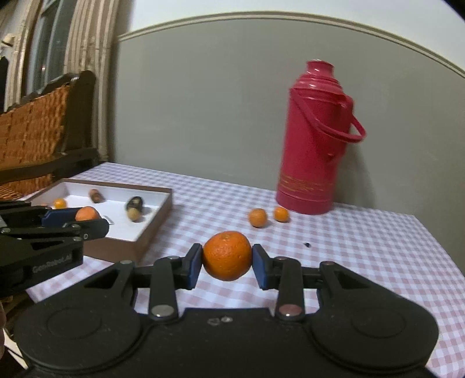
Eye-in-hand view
Operator: If the gripper always grabs whichever remaining object is closest to the camera, would it grab the larger orange at (226, 257) later than the smaller orange at (257, 217)?
A) yes B) no
Robot: B
Operator: With view-space z negative in front of the camera, would the smaller orange at (257, 217) or the larger orange at (226, 257) have a z of greater magnitude? Pick the larger orange at (226, 257) or the smaller orange at (257, 217).
A) the smaller orange B) the larger orange
Robot: A
